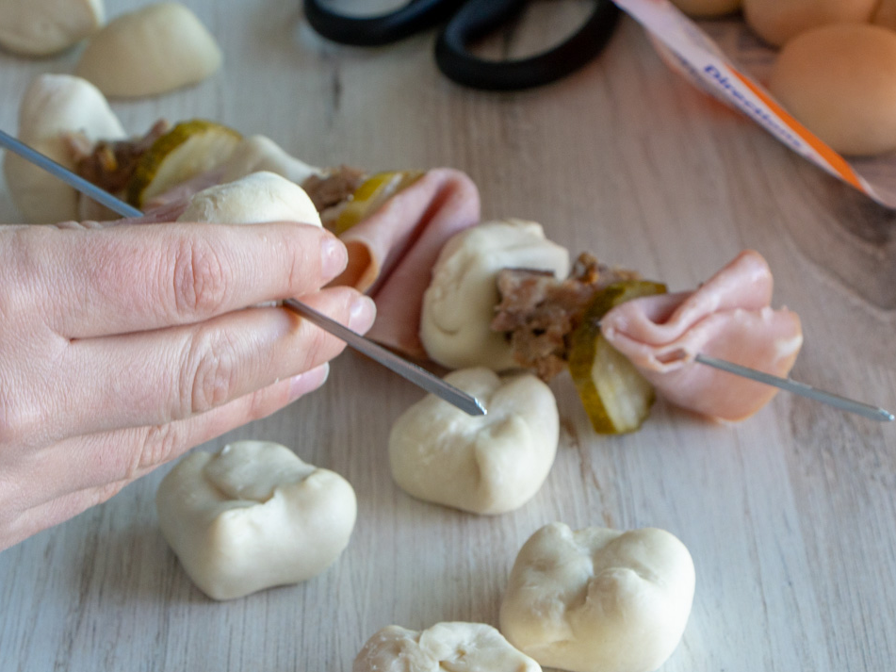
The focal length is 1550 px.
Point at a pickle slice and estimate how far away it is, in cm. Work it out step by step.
Location: (610, 366)
Endpoints: (609, 286), (611, 432)
Size in the image = √((611 - 609)² + (432 - 286)²) = 146 px
Physical size ≈ 4.0 cm
Distance = focal length × physical size / size in the image = 1550 × 4.0 / 146 = 42.5 cm
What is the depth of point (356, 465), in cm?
43.6
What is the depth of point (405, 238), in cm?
44.9
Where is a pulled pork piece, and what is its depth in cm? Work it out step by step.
Location: (549, 310)
Endpoints: (511, 345), (602, 263)
Size in the image = √((602 - 511)² + (345 - 263)²) = 122 px
Physical size ≈ 3.4 cm
Distance = focal length × physical size / size in the image = 1550 × 3.4 / 122 = 43.2 cm
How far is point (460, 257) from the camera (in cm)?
43.1
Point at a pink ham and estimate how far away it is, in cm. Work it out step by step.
Location: (714, 336)
Endpoints: (614, 346), (801, 333)
Size in the image = √((801 - 614)² + (346 - 333)²) = 187 px
Physical size ≈ 5.2 cm
Distance = focal length × physical size / size in the image = 1550 × 5.2 / 187 = 43.1 cm
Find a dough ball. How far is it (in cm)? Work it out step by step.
Location: (252, 516)
Endpoints: (160, 516), (352, 519)
Size in the image = √((352 - 160)² + (519 - 516)²) = 192 px
Physical size ≈ 5.0 cm
Distance = focal length × physical size / size in the image = 1550 × 5.0 / 192 = 40.4 cm
